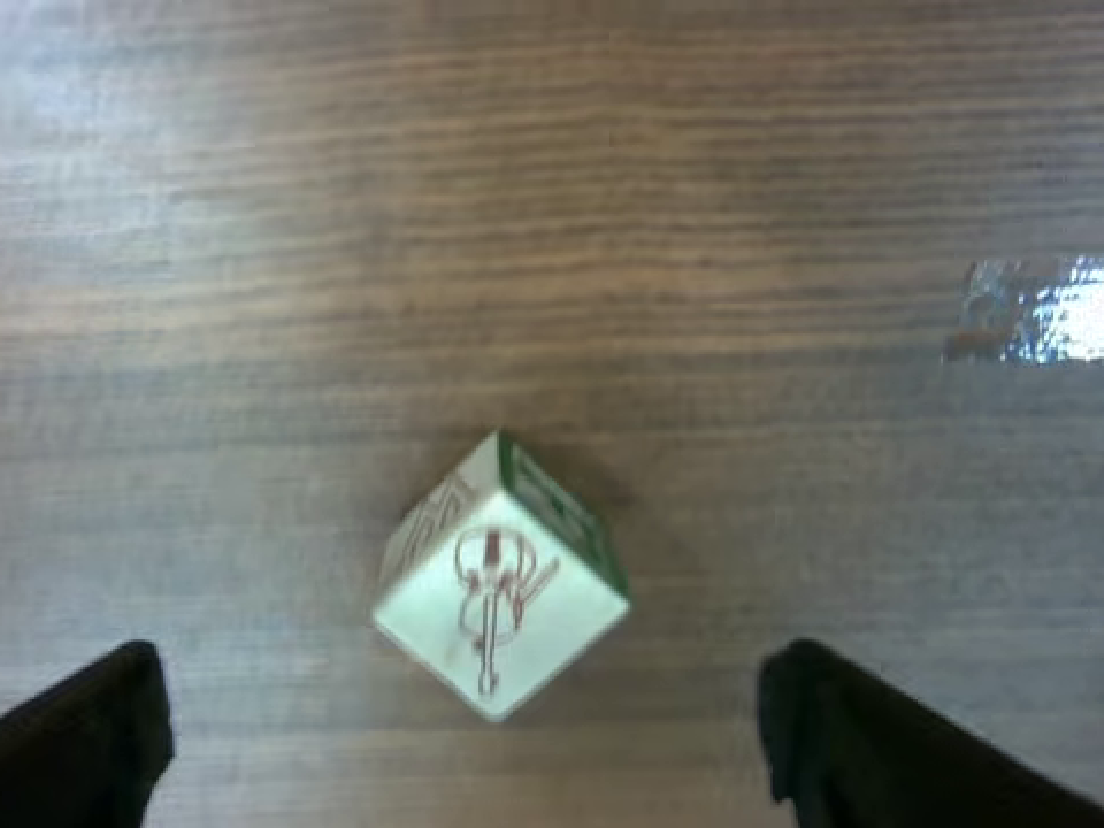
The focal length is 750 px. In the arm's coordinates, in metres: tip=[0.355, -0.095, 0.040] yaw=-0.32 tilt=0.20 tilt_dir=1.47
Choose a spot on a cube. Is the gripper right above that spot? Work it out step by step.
Cube: at (504, 589)
Going straight down, the gripper lands at: (478, 600)
Offset right in the picture ≈ 0.004 m
Offset up in the picture ≈ 0.001 m
Picture right, in the arm's axes = (cos(yaw), sin(yaw)) = (cos(-0.32), sin(-0.32)) = (0.949, -0.315)
Picture up, in the arm's axes = (-sin(yaw), cos(yaw)) = (0.315, 0.949)
Move = offset right * picture right + offset up * picture up = 0.004 * (0.949, -0.315) + 0.001 * (0.315, 0.949) = (0.004, 0.000) m
Target = tip + move = (0.355, -0.095) + (0.004, 0.000) = (0.359, -0.095) m
Length of the move = sqrt(0.004^2 + 0.000^2) = 0.004 m
Lined up (within 0.02 m)? 0.004 < 0.02, so yes
